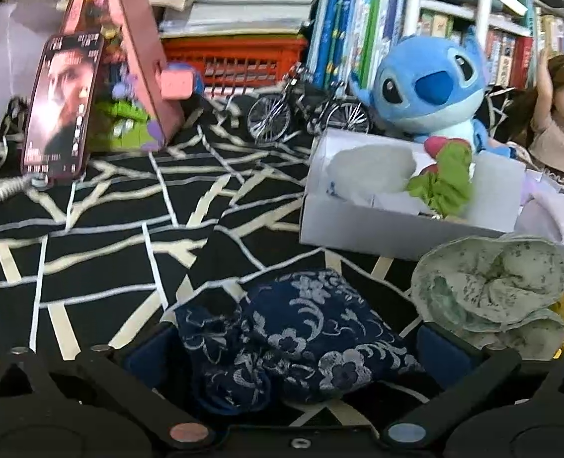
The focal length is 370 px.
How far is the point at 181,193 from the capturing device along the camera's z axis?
1.007 feet

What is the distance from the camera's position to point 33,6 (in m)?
0.38

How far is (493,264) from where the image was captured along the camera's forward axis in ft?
0.54

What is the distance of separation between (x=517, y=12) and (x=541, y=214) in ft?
1.38

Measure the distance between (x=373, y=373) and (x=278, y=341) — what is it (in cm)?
3.9

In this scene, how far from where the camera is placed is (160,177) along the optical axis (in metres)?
0.34

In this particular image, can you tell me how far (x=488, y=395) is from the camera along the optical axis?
6.6cm

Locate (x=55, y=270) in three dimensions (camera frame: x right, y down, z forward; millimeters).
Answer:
(-141, 25, 198)

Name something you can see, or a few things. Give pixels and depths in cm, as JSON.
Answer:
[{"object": "black patterned cloth", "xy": [79, 246], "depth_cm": 22.4}, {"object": "navy flowered scrunchie", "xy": [297, 345], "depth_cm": 13.3}]

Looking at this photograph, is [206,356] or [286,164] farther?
[286,164]

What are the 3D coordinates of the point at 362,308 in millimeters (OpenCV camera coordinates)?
(35, 35, 158)

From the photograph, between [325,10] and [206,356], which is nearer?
[206,356]

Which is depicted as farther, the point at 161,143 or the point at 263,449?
the point at 161,143

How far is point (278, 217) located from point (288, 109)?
0.819 feet

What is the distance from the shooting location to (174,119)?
17.97 inches

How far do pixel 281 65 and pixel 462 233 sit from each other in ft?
1.20

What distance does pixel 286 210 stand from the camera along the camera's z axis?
0.967 feet

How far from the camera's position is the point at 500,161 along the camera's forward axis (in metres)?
0.29
